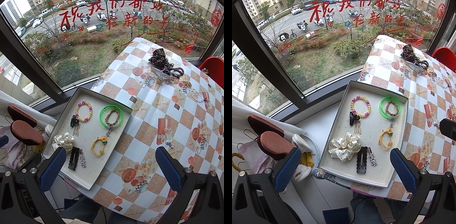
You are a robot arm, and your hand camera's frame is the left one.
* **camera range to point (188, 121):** 33.6 cm
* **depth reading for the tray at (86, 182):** 28.9 cm
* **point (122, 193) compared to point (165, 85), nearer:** Point (122, 193)
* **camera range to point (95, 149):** 32.5 cm
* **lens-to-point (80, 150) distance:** 32.3 cm
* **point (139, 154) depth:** 31.6 cm
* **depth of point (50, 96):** 72.6 cm
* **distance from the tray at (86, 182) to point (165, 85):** 48.1 cm
